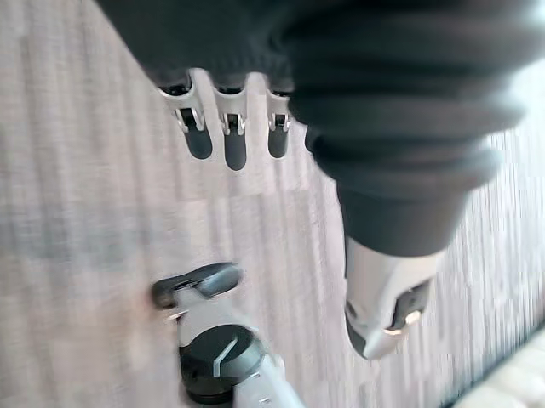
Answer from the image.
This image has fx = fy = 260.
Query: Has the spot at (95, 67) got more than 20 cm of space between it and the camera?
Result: yep
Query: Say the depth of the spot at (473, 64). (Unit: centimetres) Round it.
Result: 5
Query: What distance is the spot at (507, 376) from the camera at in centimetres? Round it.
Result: 110
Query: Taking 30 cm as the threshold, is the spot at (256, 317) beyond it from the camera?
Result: yep
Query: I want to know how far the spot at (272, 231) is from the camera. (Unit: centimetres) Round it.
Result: 68
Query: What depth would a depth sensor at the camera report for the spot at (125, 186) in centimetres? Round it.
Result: 52
